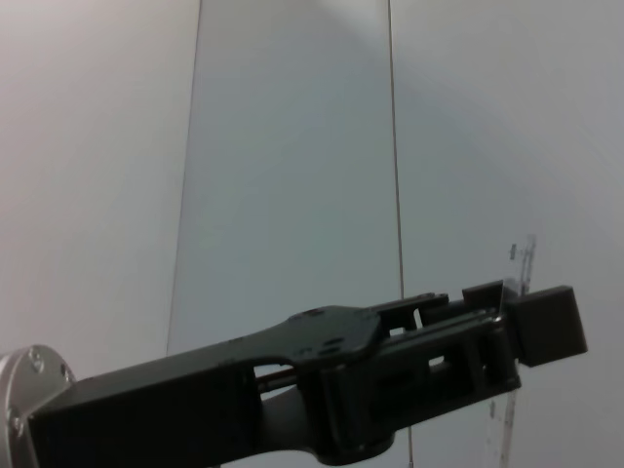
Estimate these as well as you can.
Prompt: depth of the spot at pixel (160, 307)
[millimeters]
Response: 822mm

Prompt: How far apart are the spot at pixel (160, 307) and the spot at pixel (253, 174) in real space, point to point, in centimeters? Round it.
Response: 23cm

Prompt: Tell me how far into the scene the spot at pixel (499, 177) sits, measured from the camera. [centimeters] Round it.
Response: 57cm

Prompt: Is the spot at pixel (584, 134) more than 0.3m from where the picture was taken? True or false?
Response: true

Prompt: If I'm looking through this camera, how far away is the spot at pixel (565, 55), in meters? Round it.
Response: 0.56m

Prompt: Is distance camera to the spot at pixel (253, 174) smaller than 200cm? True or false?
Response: true

